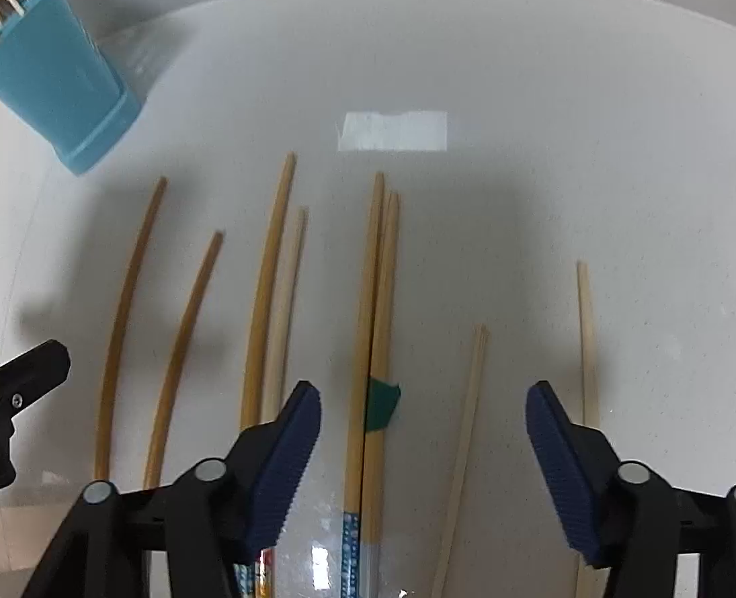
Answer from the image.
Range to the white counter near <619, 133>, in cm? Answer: The depth is 19.8 centimeters.
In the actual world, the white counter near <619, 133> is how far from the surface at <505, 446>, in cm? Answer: It's about 18.9 centimeters.
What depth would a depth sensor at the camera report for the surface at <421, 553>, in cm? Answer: The depth is 15.5 centimeters.
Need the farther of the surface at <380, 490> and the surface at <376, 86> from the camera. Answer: The surface at <376, 86> lies farther out.
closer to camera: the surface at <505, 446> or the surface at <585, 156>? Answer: The surface at <505, 446>.
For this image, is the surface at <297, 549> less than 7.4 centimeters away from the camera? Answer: No.
